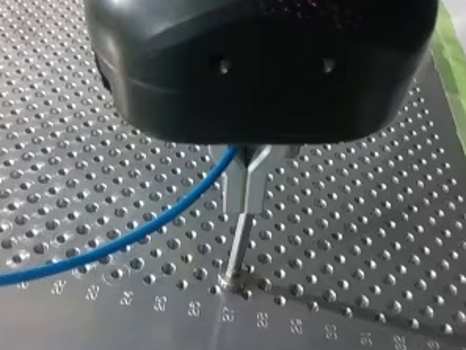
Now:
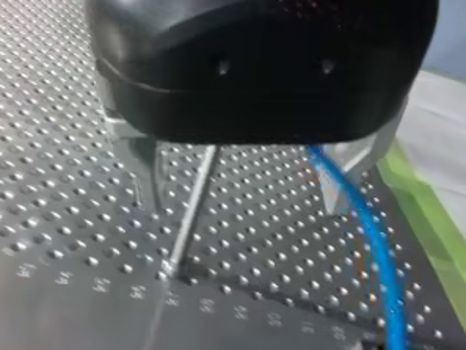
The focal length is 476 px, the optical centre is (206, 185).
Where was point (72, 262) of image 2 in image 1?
[134, 281]
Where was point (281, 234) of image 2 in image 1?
[343, 233]
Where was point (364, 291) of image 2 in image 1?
[432, 293]
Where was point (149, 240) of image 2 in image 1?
[206, 251]
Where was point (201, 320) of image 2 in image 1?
[256, 336]
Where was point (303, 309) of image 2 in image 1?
[363, 319]
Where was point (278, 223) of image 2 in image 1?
[340, 221]
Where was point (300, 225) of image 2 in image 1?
[364, 220]
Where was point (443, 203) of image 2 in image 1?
out of view
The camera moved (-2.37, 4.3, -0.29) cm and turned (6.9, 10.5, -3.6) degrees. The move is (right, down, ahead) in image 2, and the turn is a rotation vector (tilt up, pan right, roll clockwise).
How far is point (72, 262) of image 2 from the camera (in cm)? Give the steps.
Same point in image 1: (134, 281)
Lens distortion: small
With the camera's turn undone = (134, 281) rotated by (-6.9, -10.5, 3.6) degrees = (29, 341)
Shift in y = 341 - 262 = 79 px
Pixels from centre = 341 - 185 = 156 px
Depth = (focal length * move down - pixels from centre * move ahead) / shift = (476 * 4.3 - 156 * (-0.29)) / 79 = (2046.8 - (-45.24)) / 79 = 2092.04 / 79 = 26.5 cm
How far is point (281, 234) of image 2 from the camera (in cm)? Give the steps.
Same point in image 1: (343, 233)
Lens distortion: small
With the camera's turn undone = (343, 233) rotated by (-6.9, -10.5, 3.6) degrees = (249, 295)
Shift in y = 295 - 234 = 61 px
Pixels from centre = 295 - 185 = 110 px
Depth = (focal length * move down - pixels from centre * move ahead) / shift = (476 * 4.3 - 110 * (-0.29)) / 61 = (2046.8 - (-31.9)) / 61 = 2078.7 / 61 = 34.1 cm
